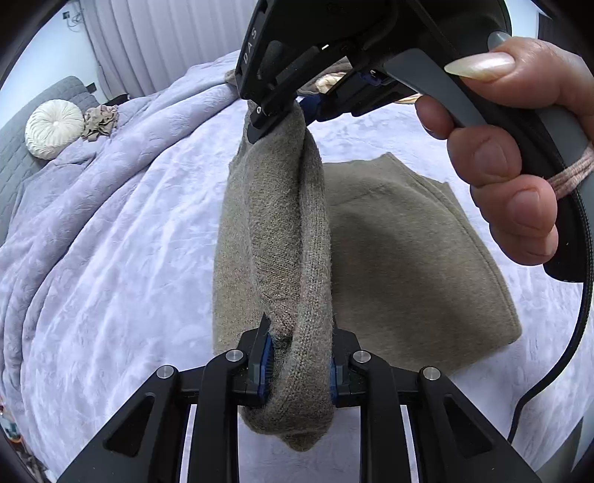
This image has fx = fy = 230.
Find the distance between the spot at pixel (x=293, y=424) and the camera.
Approximately 6.7 centimeters.

Where along the depth axis is the lavender bedspread at (x=111, y=242), counting from the camera?
Approximately 27.5 centimeters.

how far the spot at pixel (x=180, y=172) from the lavender bedspread at (x=111, y=242)
Approximately 16.5 centimeters.

How far apart are the spot at pixel (x=380, y=348) and the spot at pixel (x=195, y=77) in real space, point to point?
Approximately 114.5 centimeters.

Tell me the distance from the viewpoint to the spot at pixel (x=180, y=172).
Approximately 33.4 centimeters.

